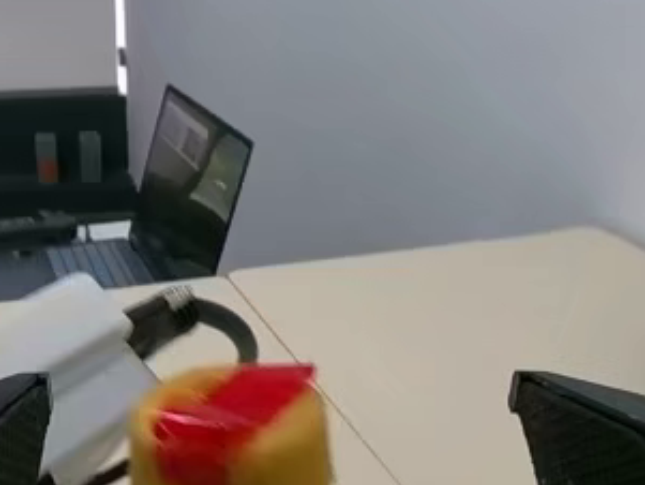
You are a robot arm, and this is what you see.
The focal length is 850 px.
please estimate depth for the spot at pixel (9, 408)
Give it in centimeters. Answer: 8.3 cm, roughly.
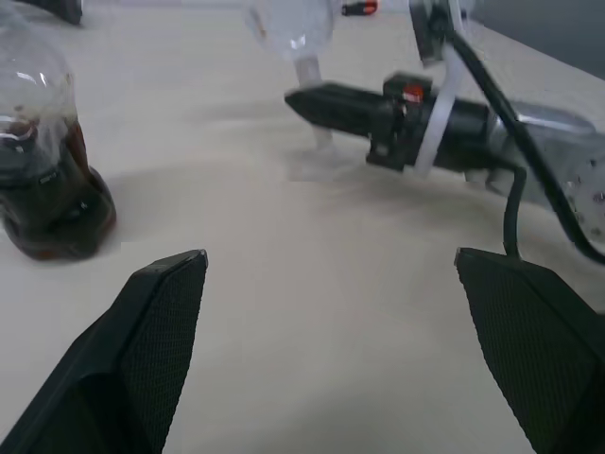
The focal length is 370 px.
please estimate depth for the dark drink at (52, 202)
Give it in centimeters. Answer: 20.0 cm, roughly.
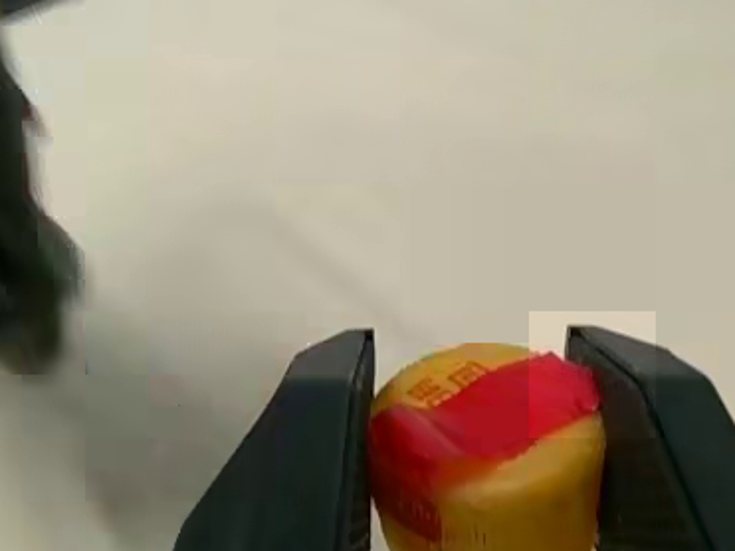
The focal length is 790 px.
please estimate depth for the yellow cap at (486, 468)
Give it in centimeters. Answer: 7.6 cm, roughly.
